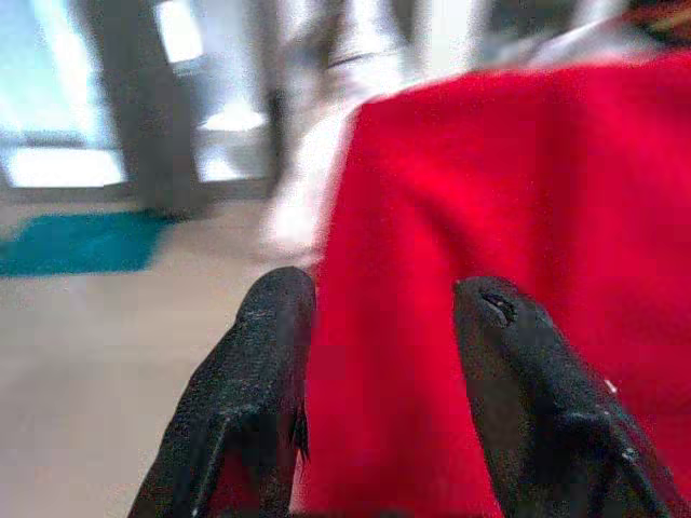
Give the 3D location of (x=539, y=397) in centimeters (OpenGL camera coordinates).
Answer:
(2.8, -2.0, -6.3)

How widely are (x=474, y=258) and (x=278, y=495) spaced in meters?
0.12

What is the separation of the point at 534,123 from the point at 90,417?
0.94 meters

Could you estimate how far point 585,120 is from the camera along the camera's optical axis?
5.77 inches

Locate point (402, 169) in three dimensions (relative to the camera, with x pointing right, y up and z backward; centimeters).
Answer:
(2.1, 3.7, -17.5)

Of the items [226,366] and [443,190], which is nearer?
[226,366]

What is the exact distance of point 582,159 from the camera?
14.7 centimetres

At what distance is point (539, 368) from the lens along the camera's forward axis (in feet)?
0.22

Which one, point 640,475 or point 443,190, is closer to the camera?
point 640,475

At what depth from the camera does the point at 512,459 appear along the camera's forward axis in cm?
6.9

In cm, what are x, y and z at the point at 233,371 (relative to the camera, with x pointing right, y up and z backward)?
(-1.7, -1.6, -6.4)

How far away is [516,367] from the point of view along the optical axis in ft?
0.22

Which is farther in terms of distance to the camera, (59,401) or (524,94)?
(59,401)

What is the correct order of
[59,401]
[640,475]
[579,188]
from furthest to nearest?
[59,401] → [579,188] → [640,475]

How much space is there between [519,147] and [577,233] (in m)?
0.04

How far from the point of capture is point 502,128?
0.16 m

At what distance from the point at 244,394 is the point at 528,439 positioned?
42 millimetres

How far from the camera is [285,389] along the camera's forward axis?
0.213 feet

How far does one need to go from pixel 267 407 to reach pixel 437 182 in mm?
129

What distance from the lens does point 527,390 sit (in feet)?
0.21

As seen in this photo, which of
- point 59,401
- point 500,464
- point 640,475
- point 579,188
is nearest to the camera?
point 640,475

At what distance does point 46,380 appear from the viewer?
2.917ft
